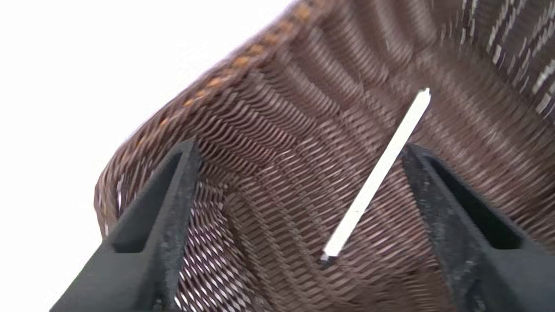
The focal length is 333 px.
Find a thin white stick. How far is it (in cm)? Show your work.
Position in the image: (377, 174)
Endpoints: (323, 263), (429, 91)
Size in the image = √((429 − 323)² + (263 − 91)²) = 202 px
Real size ≈ 14.8 cm
Depth = focal length × real size / size in the image = 333 × 14.8 / 202 = 24.4 cm
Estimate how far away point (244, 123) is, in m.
0.226
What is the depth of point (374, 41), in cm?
21.6
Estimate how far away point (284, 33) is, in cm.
18.0
